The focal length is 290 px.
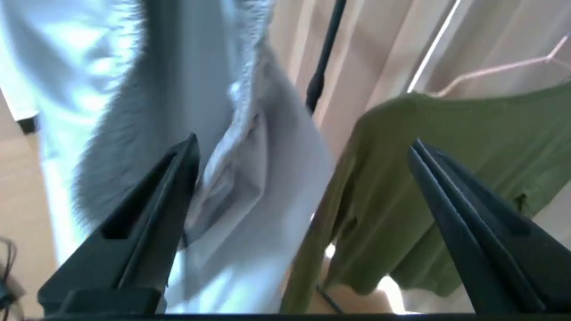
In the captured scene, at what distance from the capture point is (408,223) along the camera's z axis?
22.58 inches

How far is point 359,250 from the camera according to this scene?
65.5 centimetres

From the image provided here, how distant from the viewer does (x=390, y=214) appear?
57.7 centimetres

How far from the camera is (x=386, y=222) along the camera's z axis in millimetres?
591

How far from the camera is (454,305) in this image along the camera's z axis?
36.61 inches

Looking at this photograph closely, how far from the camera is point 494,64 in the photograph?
22.07 inches

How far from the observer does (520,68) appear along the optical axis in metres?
0.538

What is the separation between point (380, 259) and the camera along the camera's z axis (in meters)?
0.658

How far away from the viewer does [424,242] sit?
0.617m
